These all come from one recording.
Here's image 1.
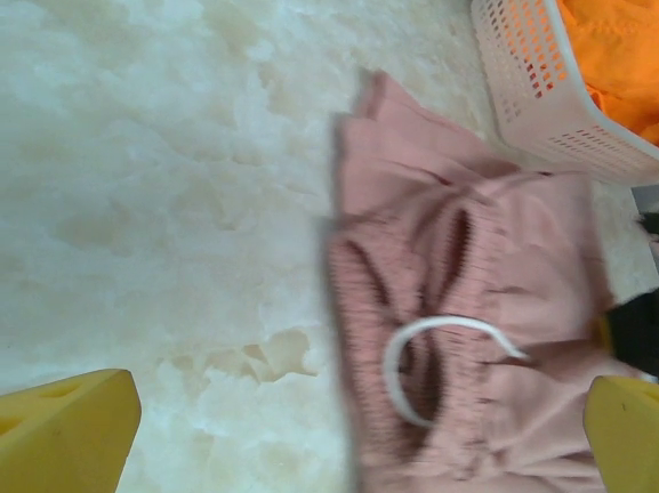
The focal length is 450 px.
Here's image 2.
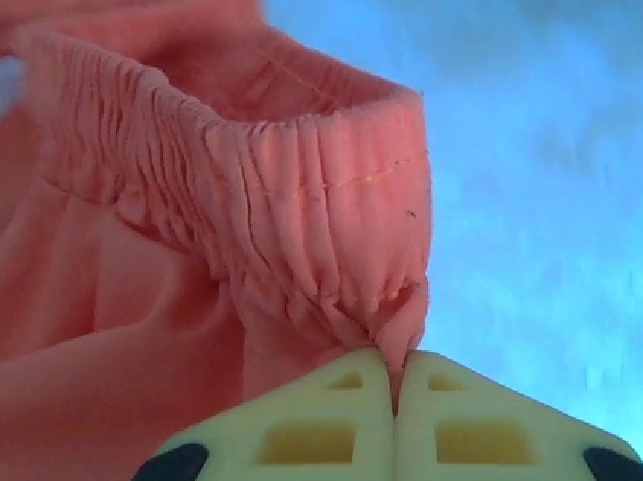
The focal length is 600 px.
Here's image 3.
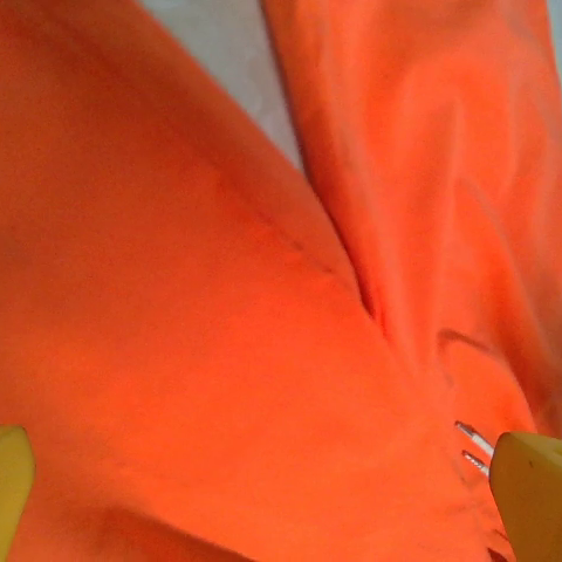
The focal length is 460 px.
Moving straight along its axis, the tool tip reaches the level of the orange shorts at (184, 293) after 0.081 m.
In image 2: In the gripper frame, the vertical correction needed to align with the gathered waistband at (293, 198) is 0.023 m up.
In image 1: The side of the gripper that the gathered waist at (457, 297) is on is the right.
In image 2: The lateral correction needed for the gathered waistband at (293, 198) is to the left.
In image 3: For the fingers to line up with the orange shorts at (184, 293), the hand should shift 0.028 m to the left.
